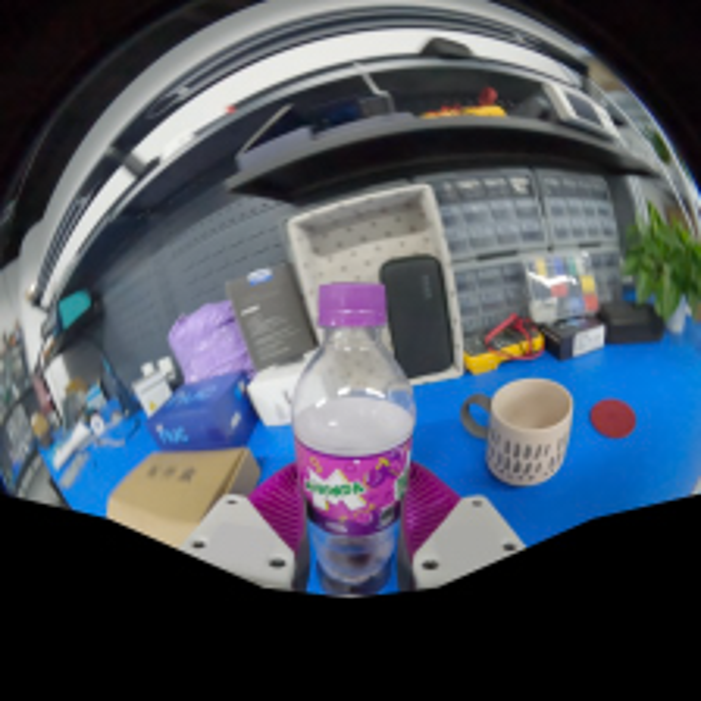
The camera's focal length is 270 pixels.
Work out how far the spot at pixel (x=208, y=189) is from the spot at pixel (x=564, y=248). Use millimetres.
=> 976 millimeters
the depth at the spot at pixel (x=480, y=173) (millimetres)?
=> 413 millimeters
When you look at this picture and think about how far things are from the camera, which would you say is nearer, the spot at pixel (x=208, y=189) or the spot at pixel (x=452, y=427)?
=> the spot at pixel (x=452, y=427)
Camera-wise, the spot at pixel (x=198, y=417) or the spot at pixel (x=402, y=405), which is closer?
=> the spot at pixel (x=402, y=405)
